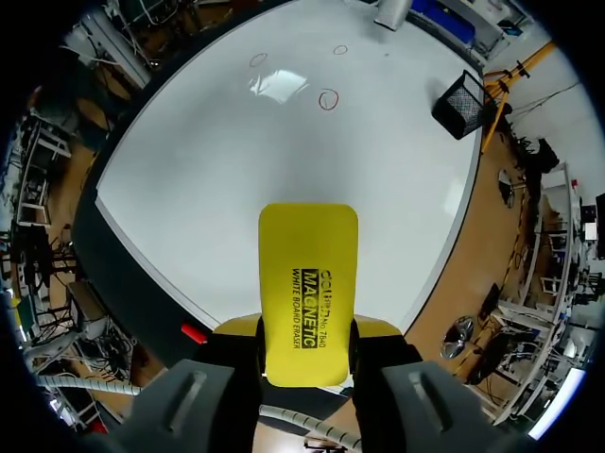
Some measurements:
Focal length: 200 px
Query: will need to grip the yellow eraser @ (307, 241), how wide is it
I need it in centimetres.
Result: About 4.5 centimetres.
